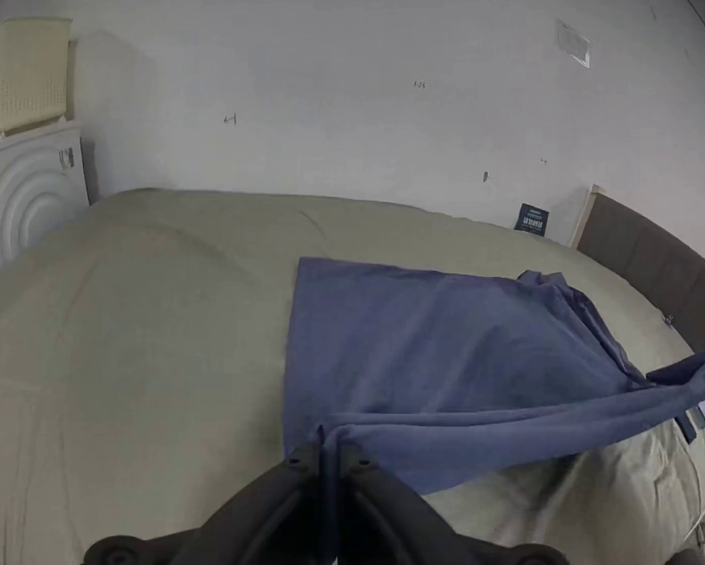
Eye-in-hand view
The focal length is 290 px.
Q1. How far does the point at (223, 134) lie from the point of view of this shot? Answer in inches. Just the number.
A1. 35.0

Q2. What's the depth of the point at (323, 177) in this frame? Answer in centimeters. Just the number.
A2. 101.2

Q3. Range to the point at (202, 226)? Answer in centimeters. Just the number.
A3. 59.3

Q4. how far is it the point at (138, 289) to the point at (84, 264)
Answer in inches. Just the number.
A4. 7.9

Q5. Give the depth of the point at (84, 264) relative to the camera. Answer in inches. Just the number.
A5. 15.6

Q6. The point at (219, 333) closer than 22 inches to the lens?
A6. Yes.

